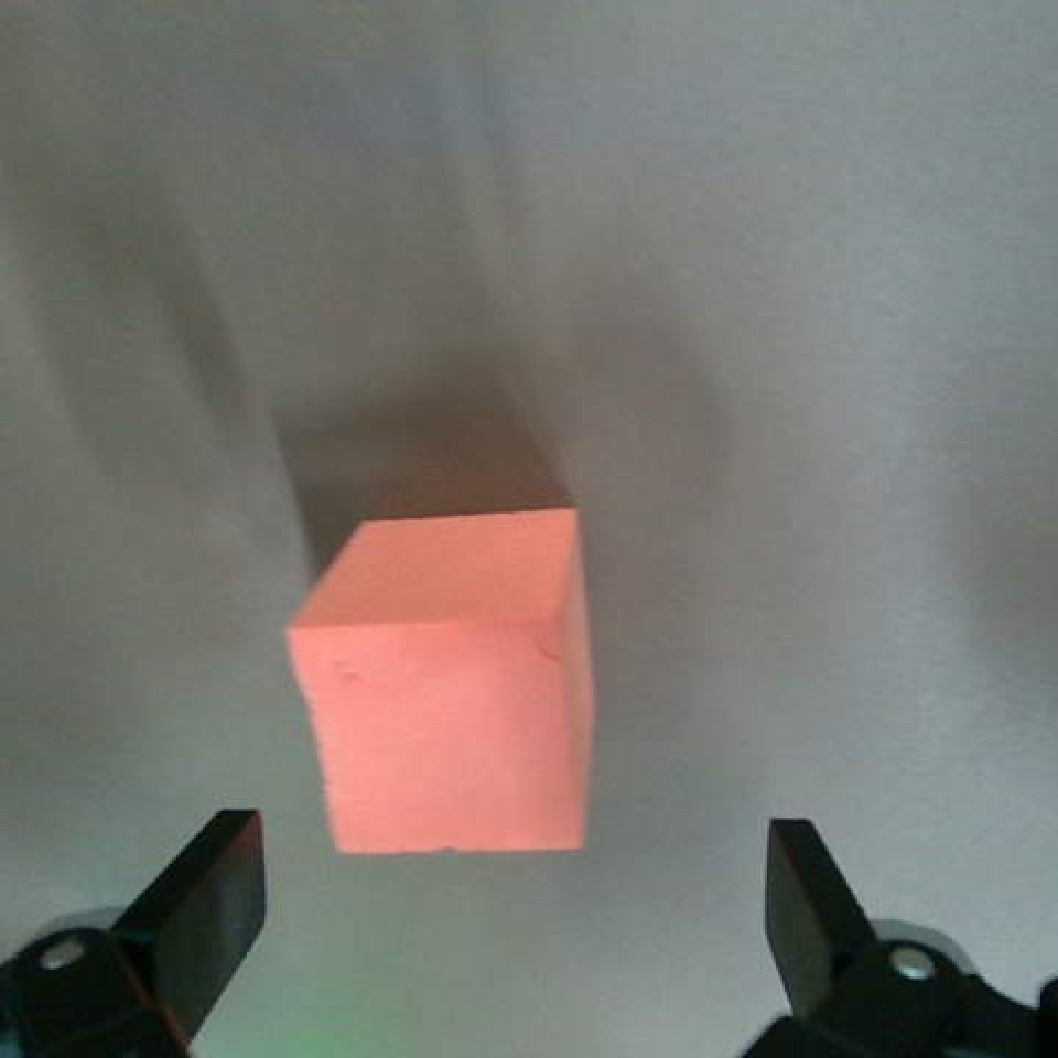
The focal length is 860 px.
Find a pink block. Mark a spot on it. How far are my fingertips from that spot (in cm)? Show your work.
Where the fingertips would meet: at (517, 861), depth ≈ 16.4 cm
Pink block: at (439, 640), depth ≈ 17.7 cm
Ahead = object depth - fingertip depth = 17.7 - 16.4 = 1.3 cm
Right of the fingertips ≈ -1.7 cm
Down from the fingertips ≈ -4.1 cm
Straight-line distance = √(ahead² + right² + down²) = √(1.3² + (-1.7)² + (-4.1)²) = 4.6 cm
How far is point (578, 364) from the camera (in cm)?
20.8
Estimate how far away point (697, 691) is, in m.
0.24
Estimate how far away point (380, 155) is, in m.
0.20
